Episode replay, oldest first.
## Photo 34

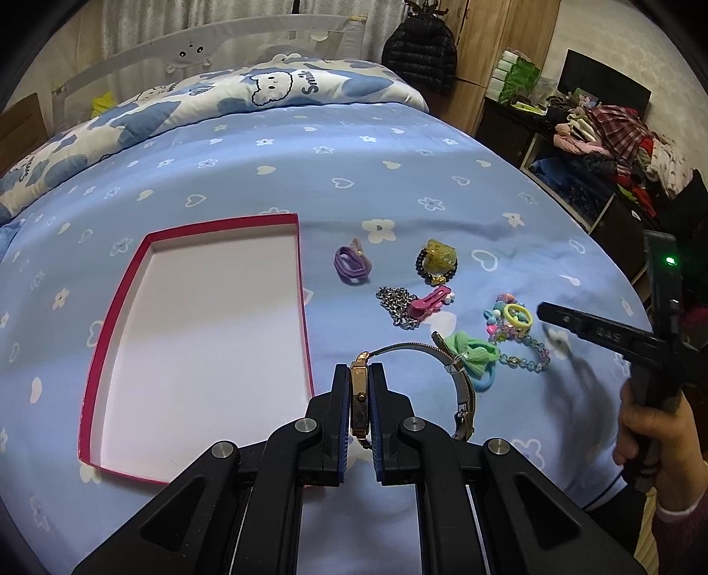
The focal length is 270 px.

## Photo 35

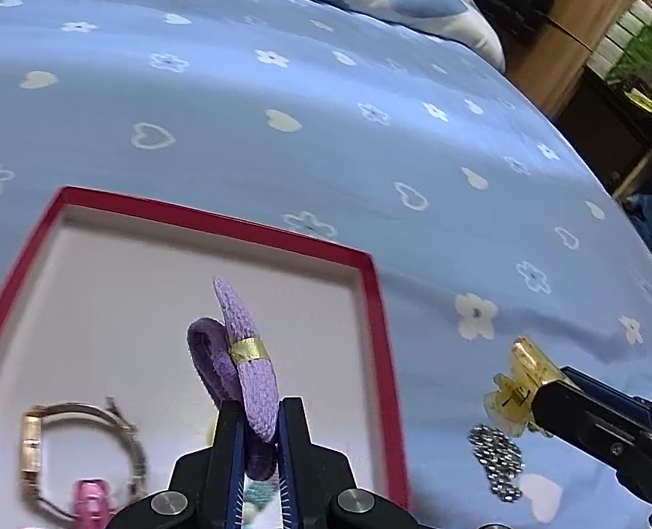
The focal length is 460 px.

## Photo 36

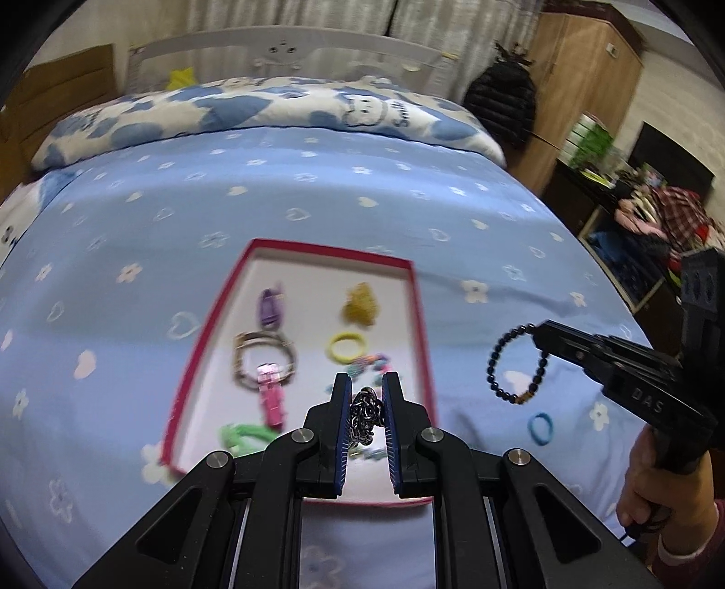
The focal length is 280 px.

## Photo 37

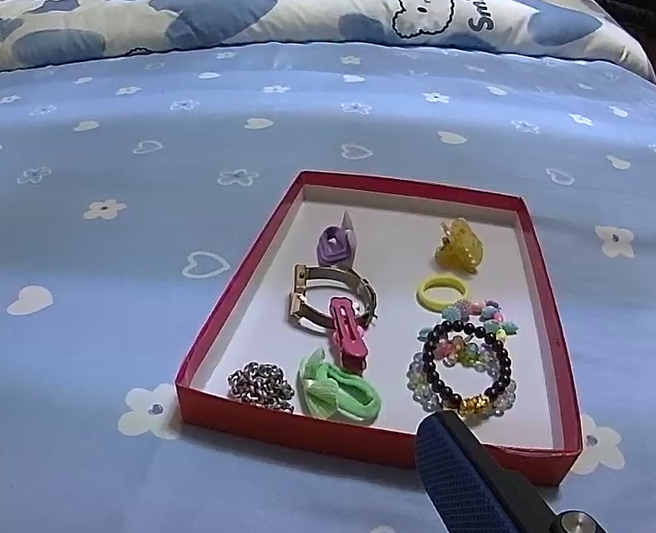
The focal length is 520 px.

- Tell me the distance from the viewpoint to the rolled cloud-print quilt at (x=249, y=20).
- 100.7 centimetres
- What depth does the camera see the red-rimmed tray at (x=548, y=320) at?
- 32.9 centimetres
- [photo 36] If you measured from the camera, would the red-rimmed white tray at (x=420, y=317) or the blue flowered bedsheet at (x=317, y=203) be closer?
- the red-rimmed white tray
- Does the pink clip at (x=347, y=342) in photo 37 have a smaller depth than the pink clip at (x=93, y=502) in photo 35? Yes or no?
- no
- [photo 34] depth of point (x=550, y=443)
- 17.8 centimetres
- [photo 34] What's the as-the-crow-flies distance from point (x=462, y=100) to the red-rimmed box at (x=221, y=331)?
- 222.6 centimetres
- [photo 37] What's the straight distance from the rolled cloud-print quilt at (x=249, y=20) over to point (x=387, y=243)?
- 79.3 centimetres
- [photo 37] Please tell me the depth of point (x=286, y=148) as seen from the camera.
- 58.2 centimetres
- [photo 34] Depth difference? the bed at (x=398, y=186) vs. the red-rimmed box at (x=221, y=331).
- 20.9 centimetres
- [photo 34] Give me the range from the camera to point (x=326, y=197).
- 39.2 centimetres
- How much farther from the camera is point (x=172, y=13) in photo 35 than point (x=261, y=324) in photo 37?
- 22.6 centimetres
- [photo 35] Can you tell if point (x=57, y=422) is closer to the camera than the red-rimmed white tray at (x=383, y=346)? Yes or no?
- yes
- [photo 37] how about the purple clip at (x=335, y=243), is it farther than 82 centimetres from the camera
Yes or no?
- no
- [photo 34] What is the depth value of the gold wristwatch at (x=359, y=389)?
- 10.5 centimetres
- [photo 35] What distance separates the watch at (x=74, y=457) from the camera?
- 17.6 centimetres
